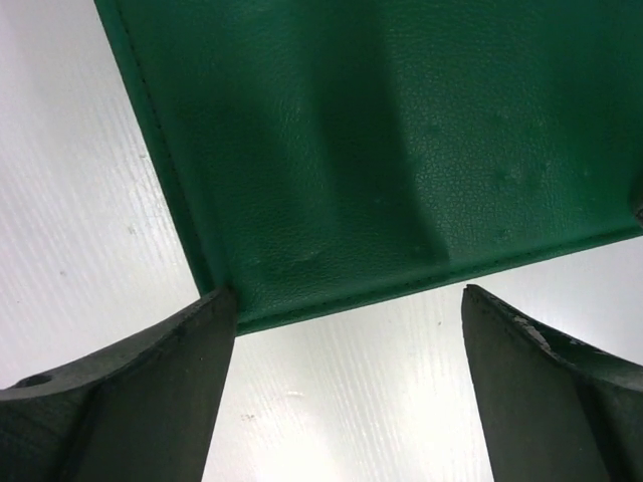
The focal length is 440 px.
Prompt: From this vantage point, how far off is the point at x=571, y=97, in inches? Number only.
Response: 5.5

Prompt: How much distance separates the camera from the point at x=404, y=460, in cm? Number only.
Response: 31.1

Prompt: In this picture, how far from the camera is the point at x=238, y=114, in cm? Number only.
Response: 13.4

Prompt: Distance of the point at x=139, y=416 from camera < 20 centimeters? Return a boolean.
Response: true

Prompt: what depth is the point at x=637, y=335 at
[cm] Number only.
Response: 29.5

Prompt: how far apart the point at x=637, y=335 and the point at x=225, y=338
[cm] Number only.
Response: 30.4

